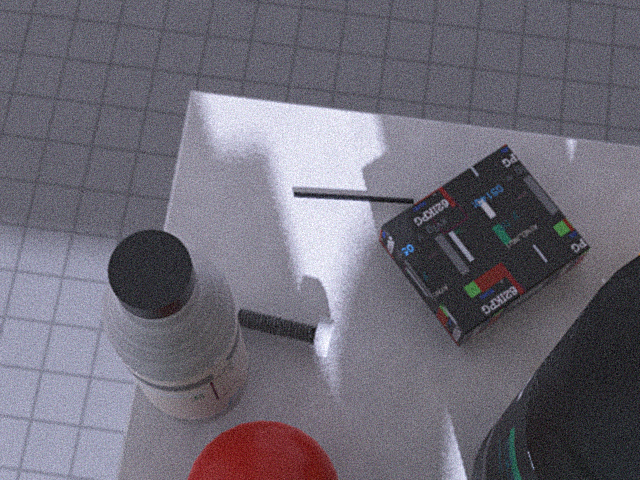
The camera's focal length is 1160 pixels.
the point at 359,302 observed depth = 58 cm
foreground pick, the point at 131,63 vs the bolt located at 291,329 = The bolt located at 291,329
the box located at 482,244 z distance from camera = 56 cm
the bottle located at 175,327 z-depth = 43 cm
camera-nearest of the point at 636,130 and the point at 472,265 = The point at 472,265
